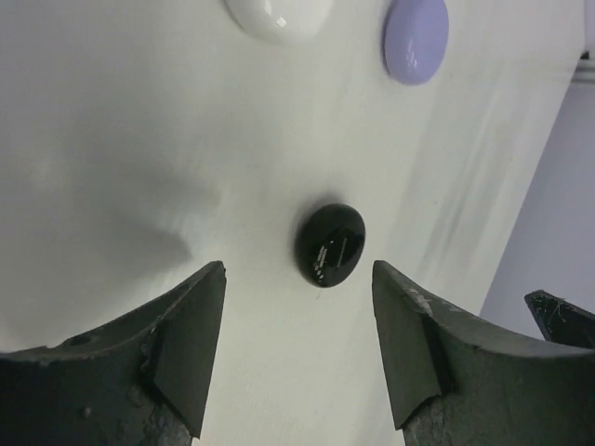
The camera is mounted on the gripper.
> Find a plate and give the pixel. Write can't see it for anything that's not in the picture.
can't see it
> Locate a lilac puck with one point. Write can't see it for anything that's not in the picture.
[416, 39]
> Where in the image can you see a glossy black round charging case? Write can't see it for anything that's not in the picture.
[330, 244]
